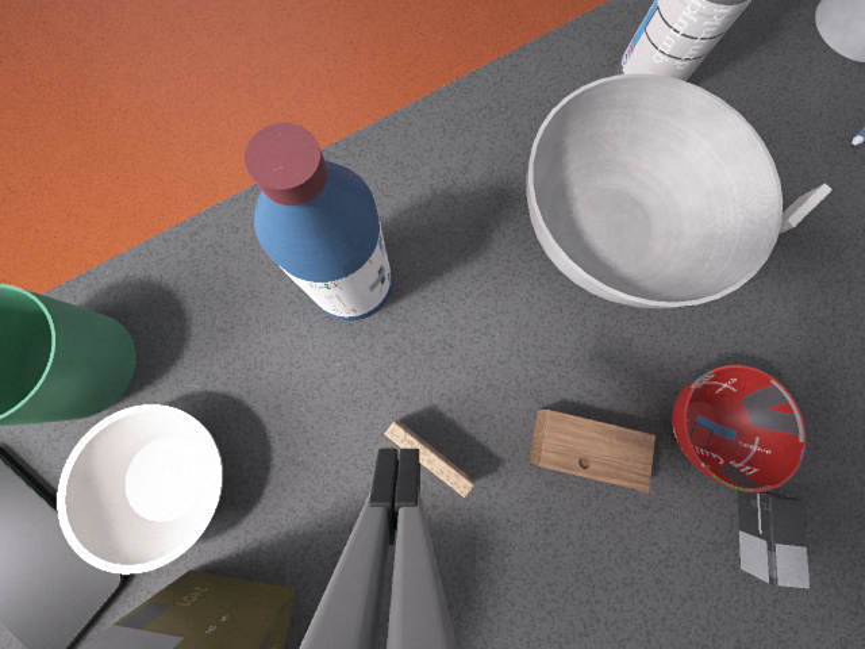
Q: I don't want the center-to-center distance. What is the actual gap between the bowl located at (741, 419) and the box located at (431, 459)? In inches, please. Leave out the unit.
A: 5.7
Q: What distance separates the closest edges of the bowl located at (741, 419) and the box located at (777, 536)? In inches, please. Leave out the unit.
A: 0.5
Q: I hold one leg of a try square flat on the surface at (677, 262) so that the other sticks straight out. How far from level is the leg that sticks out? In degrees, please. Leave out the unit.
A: 47
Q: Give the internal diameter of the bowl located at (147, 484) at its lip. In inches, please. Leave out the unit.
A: 3.6
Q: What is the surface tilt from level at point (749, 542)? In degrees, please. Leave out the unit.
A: 90
